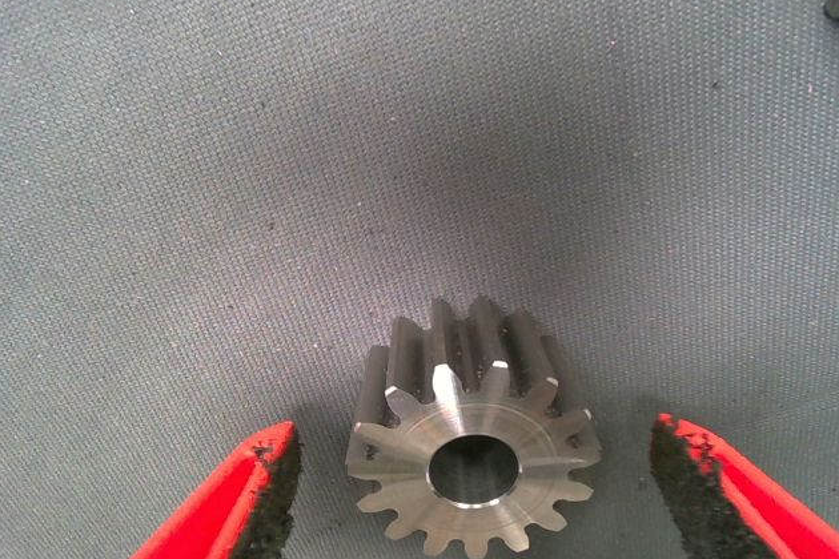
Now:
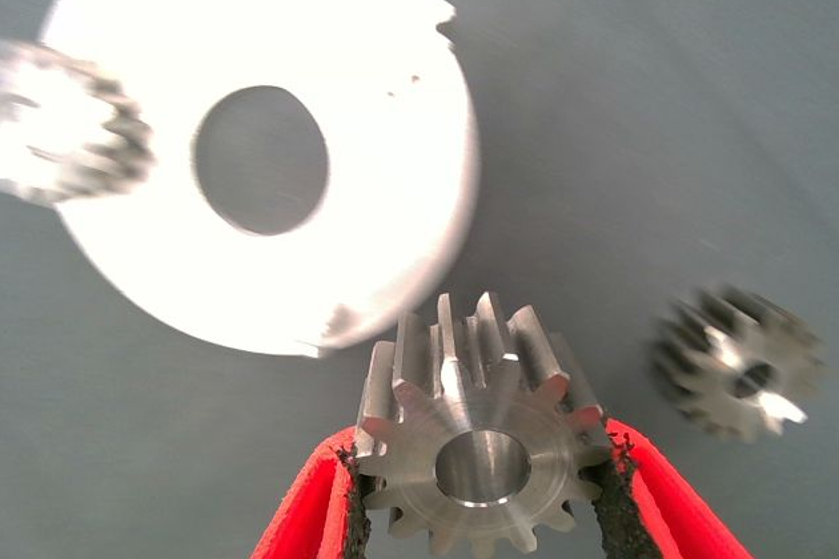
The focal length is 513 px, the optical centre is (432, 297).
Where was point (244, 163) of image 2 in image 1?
out of view
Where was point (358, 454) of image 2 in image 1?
on the gripper
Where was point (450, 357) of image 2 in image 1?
moved
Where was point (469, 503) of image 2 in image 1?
moved
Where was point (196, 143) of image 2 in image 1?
out of view
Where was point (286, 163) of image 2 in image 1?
out of view
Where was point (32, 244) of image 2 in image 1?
out of view
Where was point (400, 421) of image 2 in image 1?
moved
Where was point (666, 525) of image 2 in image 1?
on the gripper
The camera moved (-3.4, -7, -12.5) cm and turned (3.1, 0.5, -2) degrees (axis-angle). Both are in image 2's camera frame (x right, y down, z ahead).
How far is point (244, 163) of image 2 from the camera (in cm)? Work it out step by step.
In image 1: out of view, so can't triangulate
Depth ≈ 17.0 cm
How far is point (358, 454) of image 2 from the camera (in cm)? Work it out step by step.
In image 1: it moves with the camera, so can't triangulate
Depth ≈ 8.1 cm
